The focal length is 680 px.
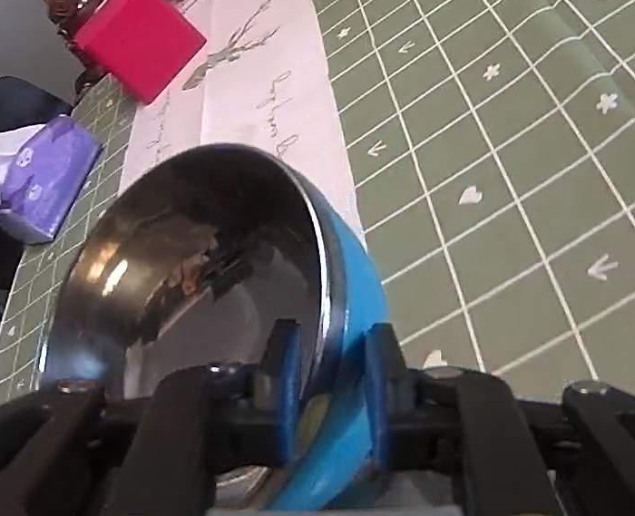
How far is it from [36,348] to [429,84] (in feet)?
1.574

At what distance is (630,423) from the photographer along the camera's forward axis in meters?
0.082

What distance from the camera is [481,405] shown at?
8.9 cm

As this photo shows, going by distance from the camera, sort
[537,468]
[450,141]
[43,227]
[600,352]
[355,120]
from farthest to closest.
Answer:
[43,227], [355,120], [450,141], [600,352], [537,468]

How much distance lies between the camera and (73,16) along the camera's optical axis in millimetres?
1024

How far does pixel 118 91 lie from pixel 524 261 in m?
0.786

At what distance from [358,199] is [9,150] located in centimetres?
56.1

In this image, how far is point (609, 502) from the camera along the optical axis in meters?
0.068

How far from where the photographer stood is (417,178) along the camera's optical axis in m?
0.440

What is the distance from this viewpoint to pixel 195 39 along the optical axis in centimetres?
84.0

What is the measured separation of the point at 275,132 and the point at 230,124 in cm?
8.4

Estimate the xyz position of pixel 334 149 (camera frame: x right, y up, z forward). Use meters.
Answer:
(0.013, 0.084, 0.520)

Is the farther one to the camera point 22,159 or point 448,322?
point 22,159

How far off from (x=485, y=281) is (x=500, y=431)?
28.7cm

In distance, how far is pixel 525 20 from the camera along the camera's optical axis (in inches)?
17.72

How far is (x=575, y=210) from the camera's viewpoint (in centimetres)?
34.2

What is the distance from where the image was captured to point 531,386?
30.7 cm

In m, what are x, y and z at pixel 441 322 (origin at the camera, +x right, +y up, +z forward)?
(0.066, -0.035, 0.364)

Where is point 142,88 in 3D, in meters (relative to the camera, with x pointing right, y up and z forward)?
(-0.226, 0.214, 0.837)

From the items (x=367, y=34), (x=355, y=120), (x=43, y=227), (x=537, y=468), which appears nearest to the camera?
(x=537, y=468)

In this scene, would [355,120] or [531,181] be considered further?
[355,120]

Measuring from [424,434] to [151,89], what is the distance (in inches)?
32.23
